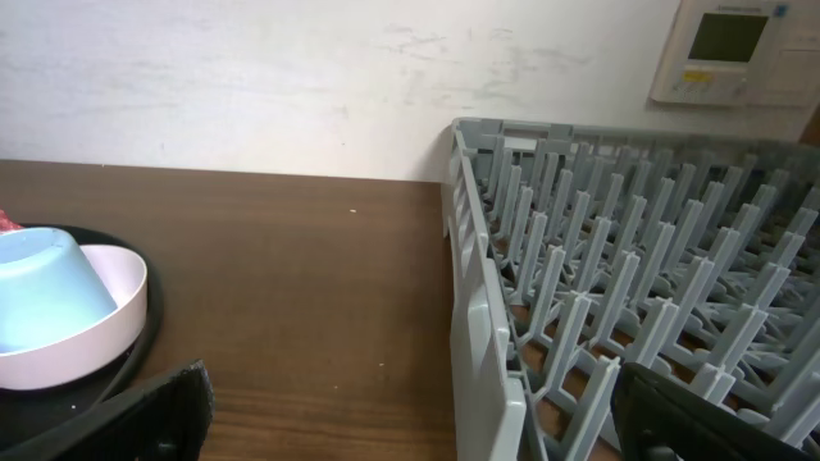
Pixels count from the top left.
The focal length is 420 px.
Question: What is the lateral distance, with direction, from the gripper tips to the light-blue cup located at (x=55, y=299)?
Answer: Probably 226 mm left.

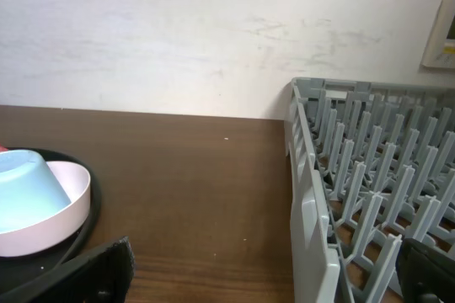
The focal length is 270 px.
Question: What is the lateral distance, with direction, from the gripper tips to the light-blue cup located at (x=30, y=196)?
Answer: Probably 226 mm left.

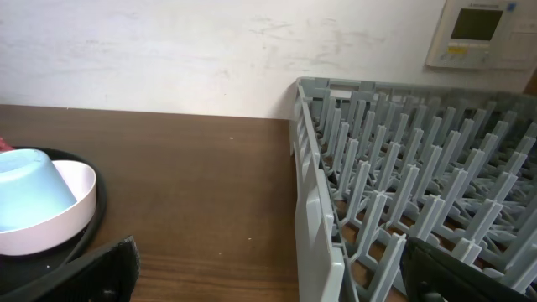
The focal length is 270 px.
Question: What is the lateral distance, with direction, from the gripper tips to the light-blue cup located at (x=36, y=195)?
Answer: Probably 226 mm left.

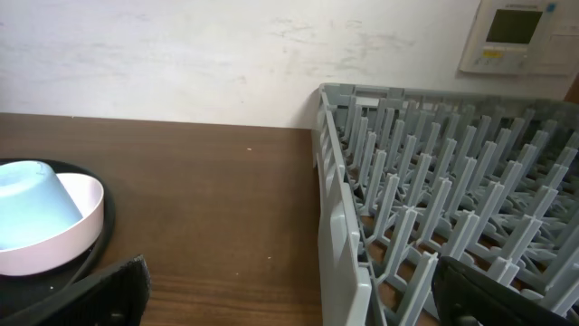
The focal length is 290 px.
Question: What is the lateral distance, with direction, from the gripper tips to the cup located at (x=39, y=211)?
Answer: Probably 226 mm left.

